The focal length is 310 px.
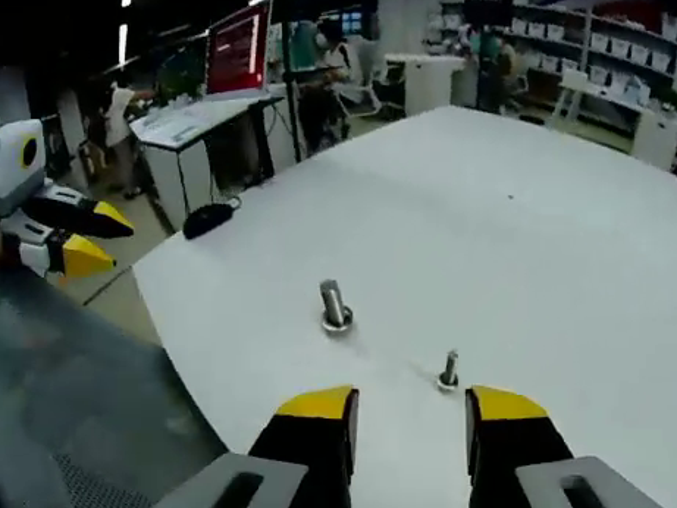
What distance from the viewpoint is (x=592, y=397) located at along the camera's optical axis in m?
0.21

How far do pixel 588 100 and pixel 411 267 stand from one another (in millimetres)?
4652

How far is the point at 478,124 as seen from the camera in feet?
2.85

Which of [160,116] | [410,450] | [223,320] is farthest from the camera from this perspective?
[160,116]

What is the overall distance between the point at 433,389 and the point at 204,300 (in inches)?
12.99

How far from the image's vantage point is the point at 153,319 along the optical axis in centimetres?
40.8

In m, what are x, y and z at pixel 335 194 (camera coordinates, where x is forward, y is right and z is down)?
(0.593, -0.007, -0.114)

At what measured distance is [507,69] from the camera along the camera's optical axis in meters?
3.27

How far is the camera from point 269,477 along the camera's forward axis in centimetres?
5.7

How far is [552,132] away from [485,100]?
300.4 centimetres

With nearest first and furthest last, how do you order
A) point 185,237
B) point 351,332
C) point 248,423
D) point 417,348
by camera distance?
point 248,423
point 417,348
point 351,332
point 185,237

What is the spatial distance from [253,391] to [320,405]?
24.8 cm

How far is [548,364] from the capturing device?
25.3cm

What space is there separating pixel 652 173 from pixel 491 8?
10.777 feet

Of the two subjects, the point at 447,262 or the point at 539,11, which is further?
the point at 539,11

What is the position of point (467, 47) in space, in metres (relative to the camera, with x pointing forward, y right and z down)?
(2.953, 1.442, -2.552)

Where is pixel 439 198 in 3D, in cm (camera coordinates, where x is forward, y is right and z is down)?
(52.9, 17.9, -9.9)

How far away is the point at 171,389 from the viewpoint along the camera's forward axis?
314 mm

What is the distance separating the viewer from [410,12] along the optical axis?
4174 mm

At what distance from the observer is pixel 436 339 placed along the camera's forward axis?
312mm

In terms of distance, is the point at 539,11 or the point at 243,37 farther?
the point at 539,11

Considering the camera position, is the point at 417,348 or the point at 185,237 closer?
the point at 417,348

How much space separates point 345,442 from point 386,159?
683 millimetres
